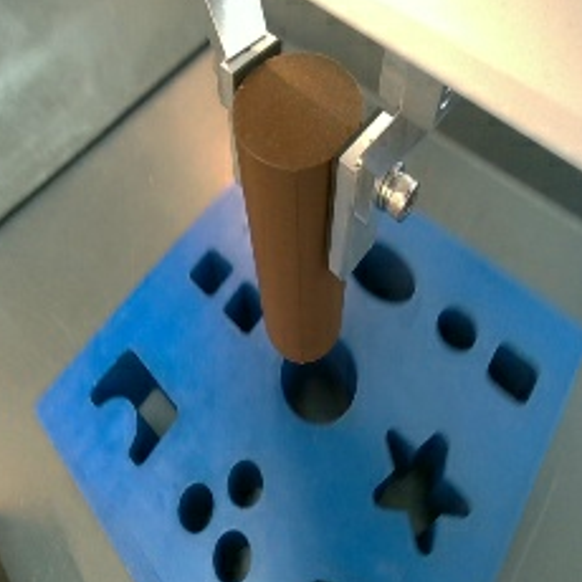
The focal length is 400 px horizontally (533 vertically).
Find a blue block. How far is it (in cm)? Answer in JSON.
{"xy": [380, 482], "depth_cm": 19.8}
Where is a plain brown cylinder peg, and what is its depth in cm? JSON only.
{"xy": [294, 117], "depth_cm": 11.9}
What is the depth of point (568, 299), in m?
0.284
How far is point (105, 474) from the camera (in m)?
0.211
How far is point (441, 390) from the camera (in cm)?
21.4
